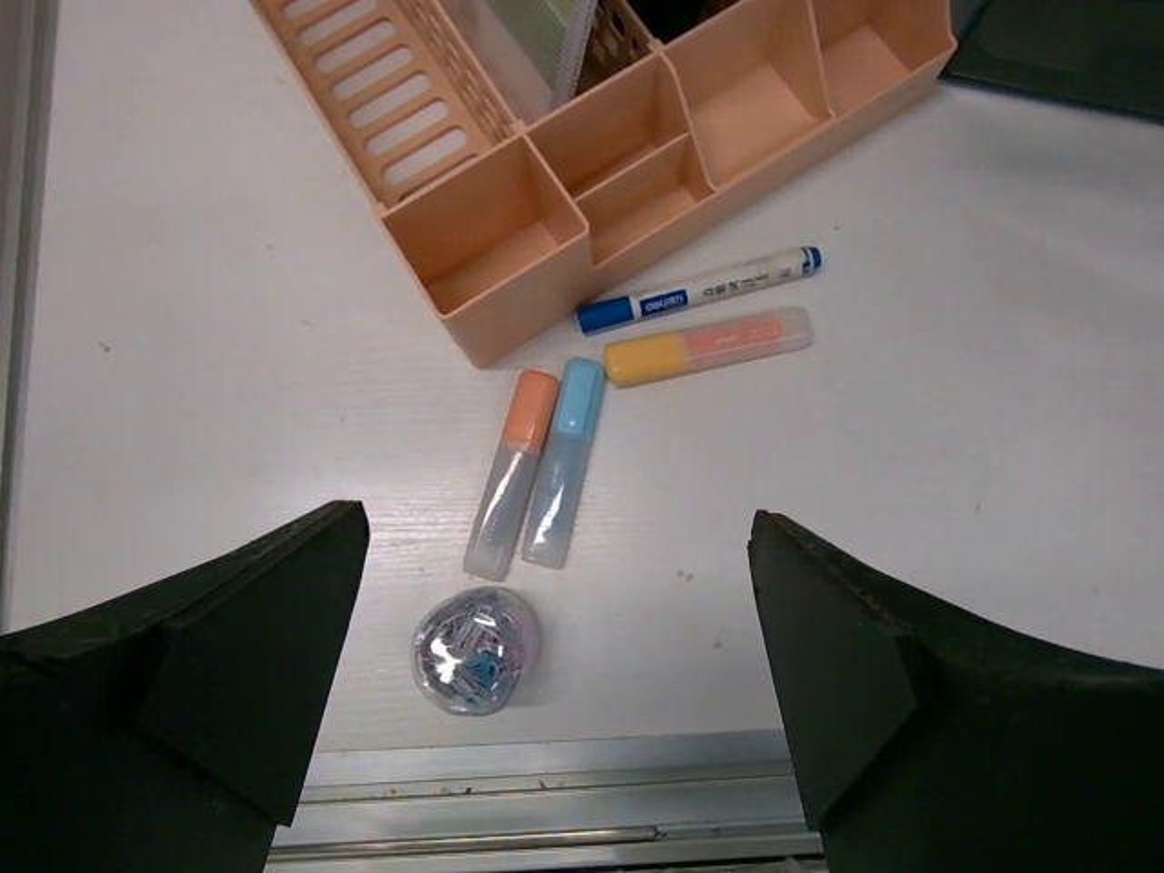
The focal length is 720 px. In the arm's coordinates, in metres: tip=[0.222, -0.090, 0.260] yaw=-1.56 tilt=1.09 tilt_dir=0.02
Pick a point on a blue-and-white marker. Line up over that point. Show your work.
Blue-and-white marker: pixel (790, 264)
Spot straight below the gripper: (584, 567)
Gap right in the picture ≈ 0.117 m
Gap up in the picture ≈ 0.170 m
Picture right, in the arm's axes = (cos(yaw), sin(yaw)) = (cos(-1.56), sin(-1.56)) = (0.011, -1.000)
Picture up, in the arm's axes = (-sin(yaw), cos(yaw)) = (1.000, 0.011)
Move = gap right × picture right + gap up × picture up = 0.117 × (0.011, -1.000) + 0.170 × (1.000, 0.011) = (0.171, -0.115) m
Goal = tip + move = (0.222, -0.090) + (0.171, -0.115) = (0.393, -0.205) m
Distance to move = √(0.171² + (-0.115)²) = 0.206 m
Lined up to begin with (within 0.02 m)? 0.206 ≥ 0.02, so no
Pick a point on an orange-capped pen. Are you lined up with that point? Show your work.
Orange-capped pen: pixel (531, 408)
Spot straight below the gripper: (584, 567)
Gap right in the picture ≈ -0.029 m
Gap up in the picture ≈ 0.086 m
Picture right, in the arm's axes = (cos(yaw), sin(yaw)) = (cos(-1.56), sin(-1.56)) = (0.011, -1.000)
Picture up, in the arm's axes = (-sin(yaw), cos(yaw)) = (1.000, 0.011)
Move = gap right × picture right + gap up × picture up = -0.029 × (0.011, -1.000) + 0.086 × (1.000, 0.011) = (0.086, 0.030) m
Goal = tip + move = (0.222, -0.090) + (0.086, 0.030) = (0.308, -0.060) m
Distance to move = √(0.086² + 0.030²) = 0.091 m
Lined up (within 0.02 m)? 0.091 ≥ 0.02, so no
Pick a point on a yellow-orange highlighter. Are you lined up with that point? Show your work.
Yellow-orange highlighter: pixel (661, 355)
Spot straight below the gripper: (584, 567)
Gap right in the picture ≈ 0.042 m
Gap up in the picture ≈ 0.116 m
Picture right, in the arm's axes = (cos(yaw), sin(yaw)) = (cos(-1.56), sin(-1.56)) = (0.011, -1.000)
Picture up, in the arm's axes = (-sin(yaw), cos(yaw)) = (1.000, 0.011)
Move = gap right × picture right + gap up × picture up = 0.042 × (0.011, -1.000) + 0.116 × (1.000, 0.011) = (0.116, -0.041) m
Goal = tip + move = (0.222, -0.090) + (0.116, -0.041) = (0.338, -0.131) m
Distance to move = √(0.116² + (-0.041)²) = 0.123 m
Lined up (within 0.02 m)? 0.123 ≥ 0.02, so no
